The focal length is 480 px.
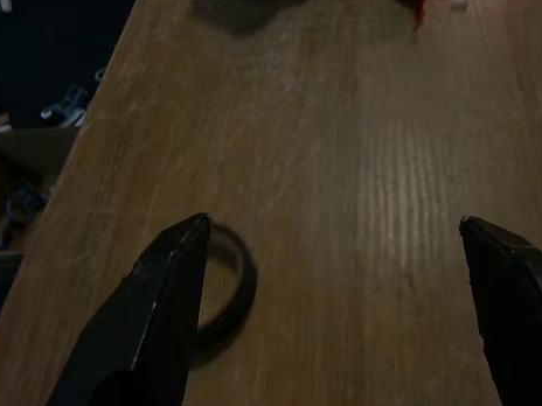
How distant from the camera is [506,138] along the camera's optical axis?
18.8cm

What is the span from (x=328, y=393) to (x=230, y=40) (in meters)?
0.186

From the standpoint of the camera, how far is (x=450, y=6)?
23.5cm

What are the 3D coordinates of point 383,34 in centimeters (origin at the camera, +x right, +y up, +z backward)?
(5.7, 8.6, -23.5)

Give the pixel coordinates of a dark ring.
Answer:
(227, 286)

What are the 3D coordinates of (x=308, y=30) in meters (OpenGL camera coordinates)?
(0.020, 0.091, -0.248)

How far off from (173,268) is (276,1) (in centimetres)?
22.3

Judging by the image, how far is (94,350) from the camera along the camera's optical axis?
7.2 centimetres

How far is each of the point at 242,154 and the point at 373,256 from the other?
7.6 centimetres

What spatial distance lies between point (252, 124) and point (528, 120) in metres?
0.120

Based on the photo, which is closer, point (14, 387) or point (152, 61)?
point (14, 387)

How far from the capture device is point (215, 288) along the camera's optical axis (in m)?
0.187

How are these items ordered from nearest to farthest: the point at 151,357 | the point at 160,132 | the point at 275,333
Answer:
the point at 151,357 < the point at 275,333 < the point at 160,132

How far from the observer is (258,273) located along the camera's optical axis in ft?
0.602

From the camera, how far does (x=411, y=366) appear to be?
0.153 metres

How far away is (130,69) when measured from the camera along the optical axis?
0.263 meters

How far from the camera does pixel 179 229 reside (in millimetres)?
100

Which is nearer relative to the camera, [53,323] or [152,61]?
[53,323]
